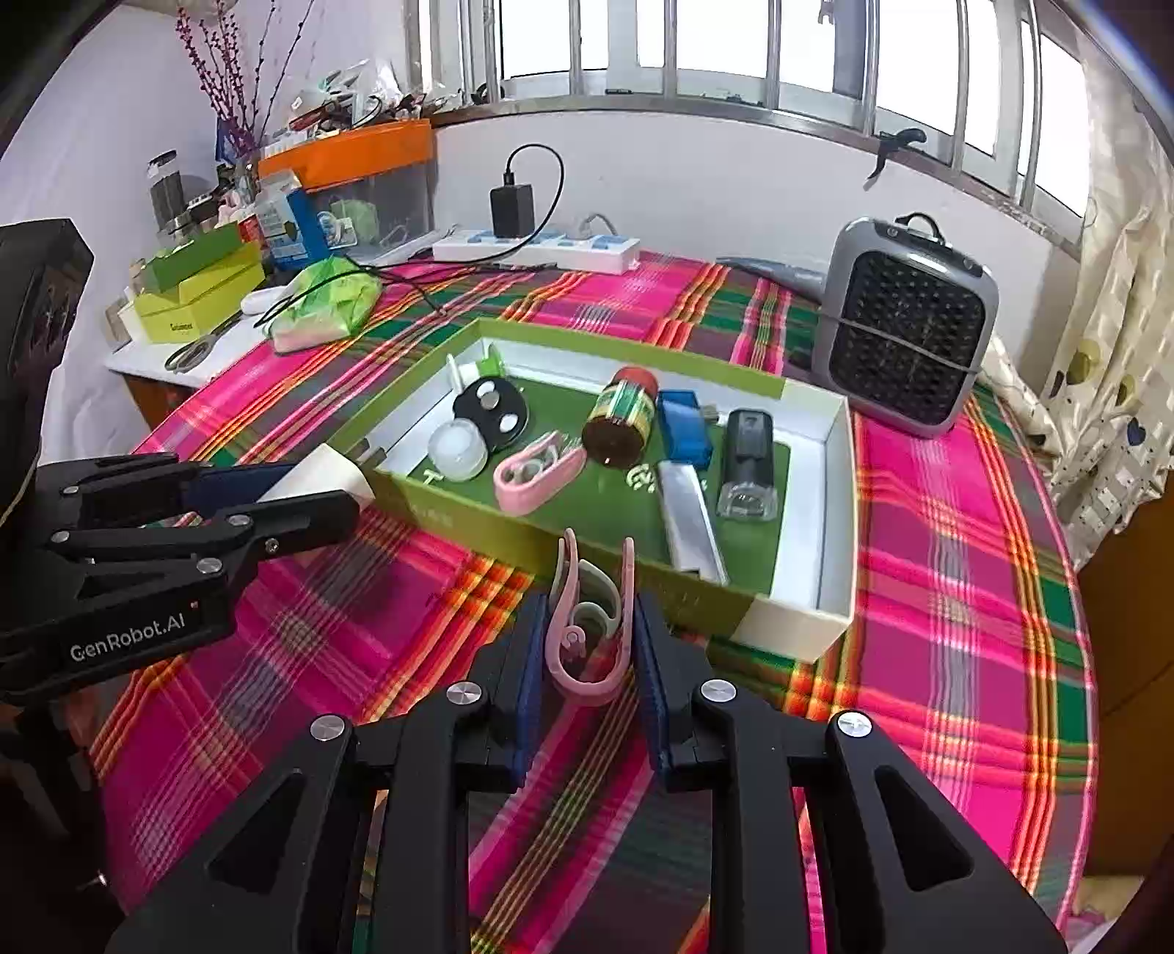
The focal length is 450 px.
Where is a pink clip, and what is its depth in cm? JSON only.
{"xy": [527, 478], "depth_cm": 21.2}
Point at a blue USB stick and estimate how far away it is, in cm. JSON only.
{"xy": [682, 425], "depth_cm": 22.7}
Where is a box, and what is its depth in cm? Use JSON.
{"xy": [805, 617], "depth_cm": 13.4}
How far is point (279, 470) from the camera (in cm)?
14.8
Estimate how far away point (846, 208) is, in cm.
44.6
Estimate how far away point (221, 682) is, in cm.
14.2
